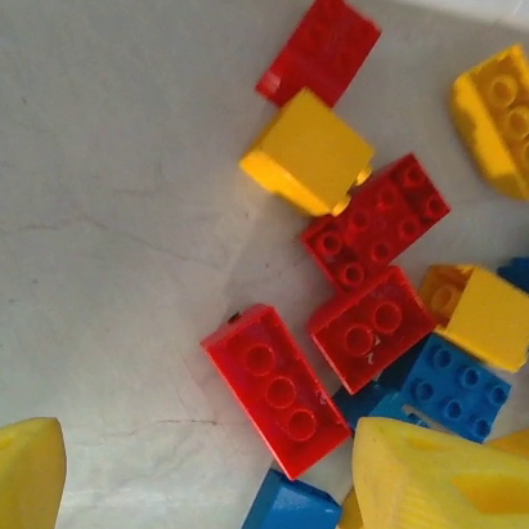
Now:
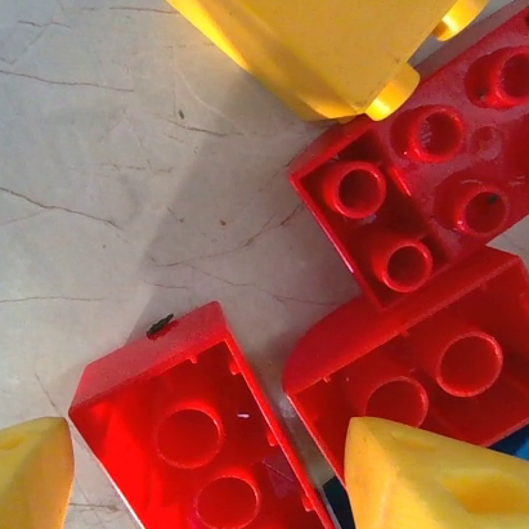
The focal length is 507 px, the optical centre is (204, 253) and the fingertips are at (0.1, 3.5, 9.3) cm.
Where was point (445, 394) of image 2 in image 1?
[379, 332]
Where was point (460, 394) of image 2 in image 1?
[385, 332]
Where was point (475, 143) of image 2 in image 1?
[374, 224]
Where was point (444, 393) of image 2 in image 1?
[378, 331]
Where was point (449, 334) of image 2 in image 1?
[376, 303]
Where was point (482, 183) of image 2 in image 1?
[378, 240]
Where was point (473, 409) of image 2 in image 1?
[391, 339]
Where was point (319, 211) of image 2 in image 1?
[314, 253]
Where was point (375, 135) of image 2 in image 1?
[335, 221]
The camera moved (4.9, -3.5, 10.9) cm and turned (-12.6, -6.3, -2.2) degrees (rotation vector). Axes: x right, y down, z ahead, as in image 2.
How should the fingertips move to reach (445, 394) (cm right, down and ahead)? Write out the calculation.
Match in image 1: (379, 332)
Lens distortion: small
With the camera's turn undone = (379, 332) rotated by (12.6, 6.3, 2.2) degrees = (441, 229)
Disparity in y = 229 - 394 = -165 px
Pixels from centre = 229 - 253 = -24 px
Depth = (focal length * move down - pixels from centre * move ahead) / disparity = (507 * (-3.5) - (-24) * 10.9) / (-165) = (-1774.5 - (-261.6)) / (-165) = -1512.9 / (-165) = 9.2 cm
Right of the camera = (x - centre x) * depth / focal length = (445 - 204) * 9.2 / 507 = 4.4 cm
Down from the camera = (y - centre y) * depth / focal length = (394 - 253) * 9.2 / 507 = 2.6 cm
From the fingertips = (right, down, depth) - fingertips = (4.4, 2.6, 9.2) - (0.1, 3.5, 9.3) = (4.3, -0.9, -0.1) cm
Is that point where the fingertips would close? maybe
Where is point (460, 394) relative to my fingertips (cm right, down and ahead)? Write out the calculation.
Match in image 1: (385, 332)
Lens distortion: small
With the camera's turn undone = (385, 332) rotated by (12.6, 6.3, 2.2) degrees = (447, 229)
Disparity in y = 229 - 394 = -165 px
Pixels from centre = 229 - 253 = -24 px
Depth = (focal length * move down - pixels from centre * move ahead) / disparity = (507 * (-3.5) - (-24) * 10.9) / (-165) = (-1774.5 - (-261.6)) / (-165) = -1512.9 / (-165) = 9.2 cm
Right of the camera = (x - centre x) * depth / focal length = (460 - 204) * 9.2 / 507 = 4.6 cm
Down from the camera = (y - centre y) * depth / focal length = (394 - 253) * 9.2 / 507 = 2.6 cm
From the fingertips = (right, down, depth) - fingertips = (4.6, 2.6, 9.2) - (0.1, 3.5, 9.3) = (4.5, -0.9, -0.1) cm
Is that point where the fingertips would close? maybe
